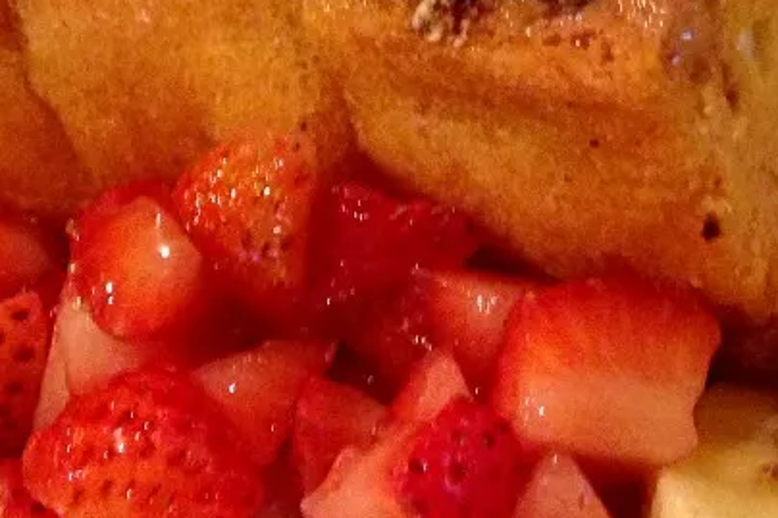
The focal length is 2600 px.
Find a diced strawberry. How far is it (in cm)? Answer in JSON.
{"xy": [145, 472], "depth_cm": 23.4}
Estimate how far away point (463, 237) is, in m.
0.25
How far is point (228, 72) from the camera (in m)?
0.25
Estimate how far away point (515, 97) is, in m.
0.23
